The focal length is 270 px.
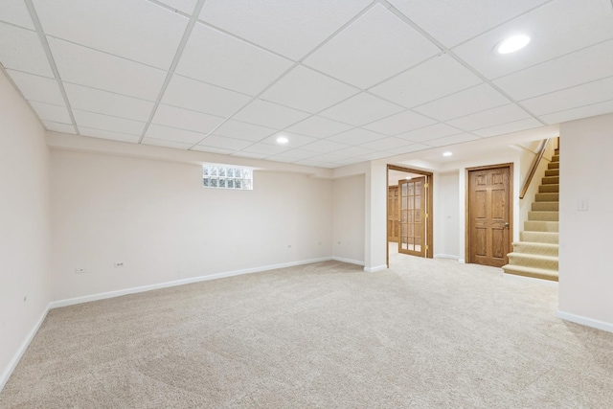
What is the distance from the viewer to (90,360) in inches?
96.2

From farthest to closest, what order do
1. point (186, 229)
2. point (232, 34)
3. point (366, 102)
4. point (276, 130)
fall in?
point (186, 229), point (276, 130), point (366, 102), point (232, 34)

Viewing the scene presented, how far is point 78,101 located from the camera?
102 inches

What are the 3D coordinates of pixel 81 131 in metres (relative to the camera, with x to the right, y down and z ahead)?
(-2.96, -0.96, 3.57)

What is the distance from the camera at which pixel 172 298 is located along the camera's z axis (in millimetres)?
4090

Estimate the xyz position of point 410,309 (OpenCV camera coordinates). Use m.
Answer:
(1.38, 1.40, 3.60)

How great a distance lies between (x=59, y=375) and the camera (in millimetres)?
2223

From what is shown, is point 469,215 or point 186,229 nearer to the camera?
point 186,229

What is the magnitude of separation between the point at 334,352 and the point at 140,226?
3.71 meters

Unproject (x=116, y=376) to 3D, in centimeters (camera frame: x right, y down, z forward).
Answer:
(-155, 140, 220)

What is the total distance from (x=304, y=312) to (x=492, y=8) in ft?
11.1

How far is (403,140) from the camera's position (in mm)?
4004

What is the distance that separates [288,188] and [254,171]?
931 millimetres

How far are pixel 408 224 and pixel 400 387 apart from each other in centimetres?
639

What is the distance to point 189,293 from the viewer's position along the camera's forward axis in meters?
4.32

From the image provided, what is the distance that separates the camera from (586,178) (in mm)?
3078

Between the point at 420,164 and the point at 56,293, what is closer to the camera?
the point at 56,293

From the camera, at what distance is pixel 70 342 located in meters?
2.76

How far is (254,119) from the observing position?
310cm

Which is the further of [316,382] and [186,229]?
[186,229]

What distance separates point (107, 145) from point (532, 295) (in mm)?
6691

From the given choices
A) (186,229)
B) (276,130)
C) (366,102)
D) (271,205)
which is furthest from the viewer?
(271,205)

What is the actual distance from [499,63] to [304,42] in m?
1.40
